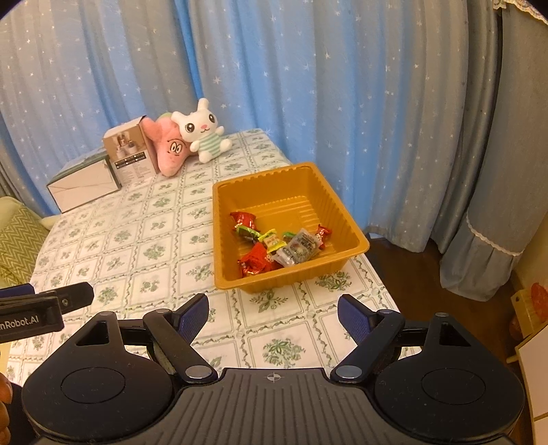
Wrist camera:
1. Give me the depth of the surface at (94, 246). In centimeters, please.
It's 53.0 cm away.
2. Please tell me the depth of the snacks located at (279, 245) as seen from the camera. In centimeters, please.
The snacks located at (279, 245) sits about 39.2 cm away.
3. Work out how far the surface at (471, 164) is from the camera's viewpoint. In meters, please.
The camera is 0.875 m from the surface at (471, 164).
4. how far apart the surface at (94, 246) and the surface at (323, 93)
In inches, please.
I get 35.5 in.
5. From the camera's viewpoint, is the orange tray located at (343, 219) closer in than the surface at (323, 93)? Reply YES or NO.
YES
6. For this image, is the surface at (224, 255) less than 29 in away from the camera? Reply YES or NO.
YES
